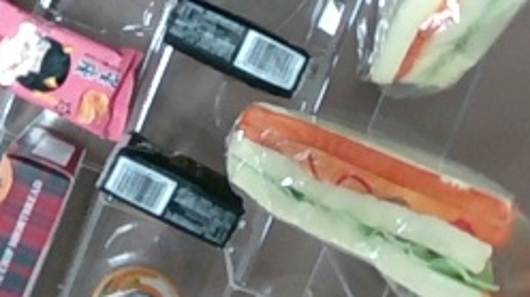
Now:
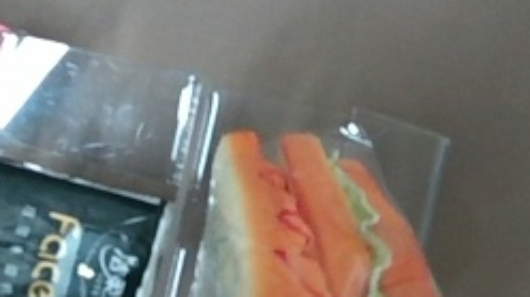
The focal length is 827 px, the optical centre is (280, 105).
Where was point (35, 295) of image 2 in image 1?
out of view
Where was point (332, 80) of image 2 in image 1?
out of view
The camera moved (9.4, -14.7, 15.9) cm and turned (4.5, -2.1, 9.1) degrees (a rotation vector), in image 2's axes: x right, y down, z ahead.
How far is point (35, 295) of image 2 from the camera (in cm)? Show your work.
Same point in image 1: out of view, so can't triangulate
Depth by eye: about 27.7 cm
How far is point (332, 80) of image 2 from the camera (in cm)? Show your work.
Same point in image 1: out of view, so can't triangulate
Depth by eye: about 40.1 cm
